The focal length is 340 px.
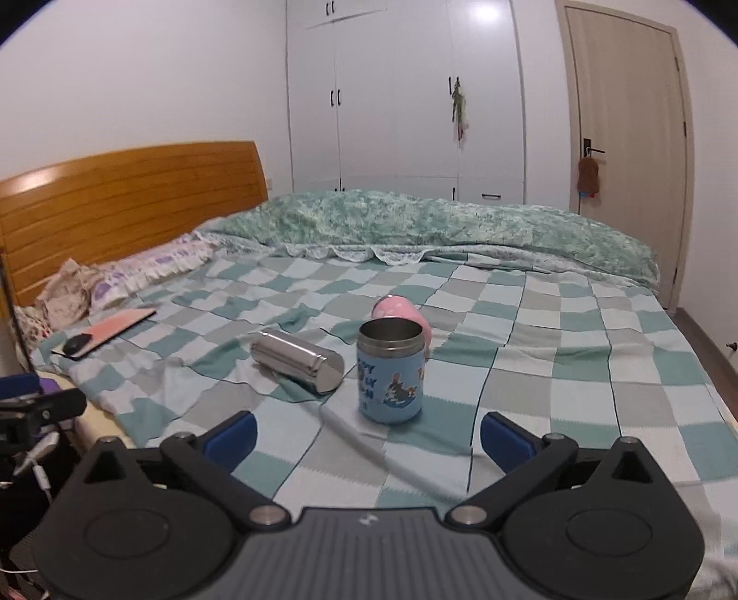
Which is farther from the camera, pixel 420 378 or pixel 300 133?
pixel 300 133

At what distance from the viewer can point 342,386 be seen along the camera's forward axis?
1.613 feet

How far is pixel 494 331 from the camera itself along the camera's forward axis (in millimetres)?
620

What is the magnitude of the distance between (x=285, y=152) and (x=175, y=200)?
1.151m

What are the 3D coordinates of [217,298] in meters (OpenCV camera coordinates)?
(-0.407, -0.089, 0.843)

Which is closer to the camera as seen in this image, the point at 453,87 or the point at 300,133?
the point at 453,87

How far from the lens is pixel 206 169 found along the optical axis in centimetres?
162.3

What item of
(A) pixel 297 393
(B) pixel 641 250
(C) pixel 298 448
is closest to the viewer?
(C) pixel 298 448

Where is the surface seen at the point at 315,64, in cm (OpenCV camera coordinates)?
(-41.6, -197.1, 195.3)

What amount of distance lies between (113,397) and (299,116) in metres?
2.474

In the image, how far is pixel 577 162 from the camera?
1605 mm

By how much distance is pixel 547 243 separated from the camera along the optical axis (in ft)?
2.982

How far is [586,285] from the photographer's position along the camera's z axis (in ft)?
2.625

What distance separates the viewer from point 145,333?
2.248 ft

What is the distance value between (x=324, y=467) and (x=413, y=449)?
9.8cm

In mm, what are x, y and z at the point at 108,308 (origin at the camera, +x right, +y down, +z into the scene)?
(-820, -75, 845)

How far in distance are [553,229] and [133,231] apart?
66.98 inches

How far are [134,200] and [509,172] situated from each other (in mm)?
2059

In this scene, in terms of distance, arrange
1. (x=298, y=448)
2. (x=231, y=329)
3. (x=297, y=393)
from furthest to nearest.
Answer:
(x=231, y=329) > (x=297, y=393) > (x=298, y=448)

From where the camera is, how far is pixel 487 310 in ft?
2.306

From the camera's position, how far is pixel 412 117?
1.900 m

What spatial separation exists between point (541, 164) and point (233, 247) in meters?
1.757

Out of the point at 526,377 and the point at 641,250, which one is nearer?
the point at 526,377
